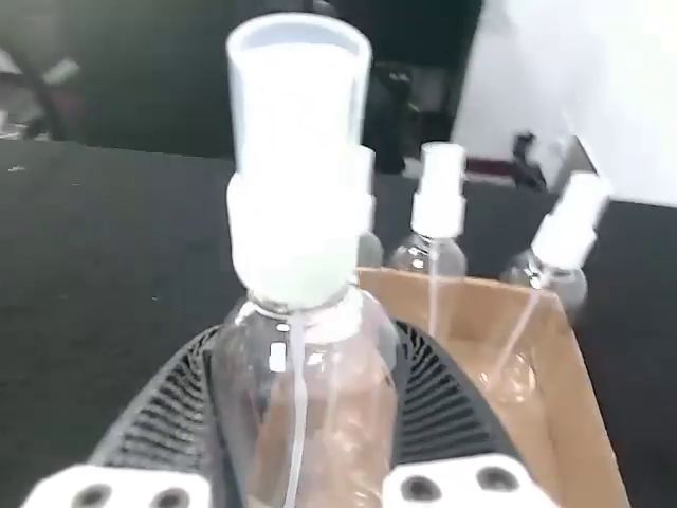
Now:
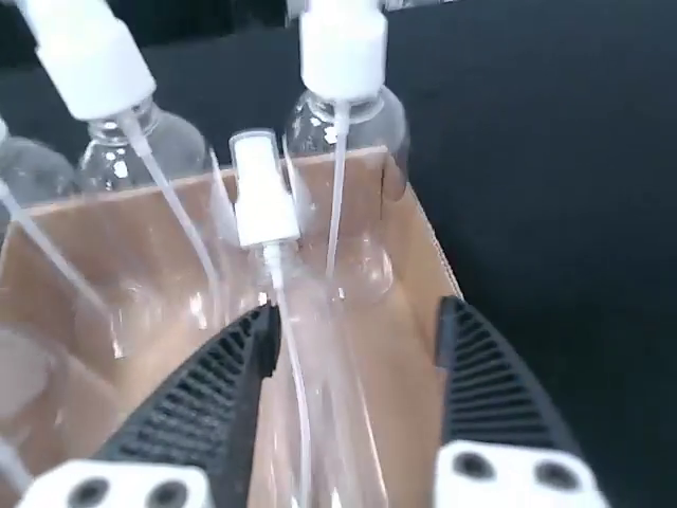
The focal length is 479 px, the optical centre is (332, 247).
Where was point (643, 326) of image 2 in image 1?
out of view
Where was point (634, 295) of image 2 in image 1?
out of view
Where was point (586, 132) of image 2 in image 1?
out of view
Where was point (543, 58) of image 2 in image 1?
out of view
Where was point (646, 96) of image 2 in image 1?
out of view
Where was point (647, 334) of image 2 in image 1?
out of view
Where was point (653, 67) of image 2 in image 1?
out of view
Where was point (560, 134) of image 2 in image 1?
out of view
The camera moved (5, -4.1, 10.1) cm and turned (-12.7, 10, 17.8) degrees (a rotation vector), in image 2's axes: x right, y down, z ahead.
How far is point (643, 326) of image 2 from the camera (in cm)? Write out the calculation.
In image 1: out of view, so can't triangulate
Depth by eye ≈ 19.8 cm
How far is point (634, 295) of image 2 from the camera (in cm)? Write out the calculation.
In image 1: out of view, so can't triangulate
Depth by eye ≈ 20.5 cm
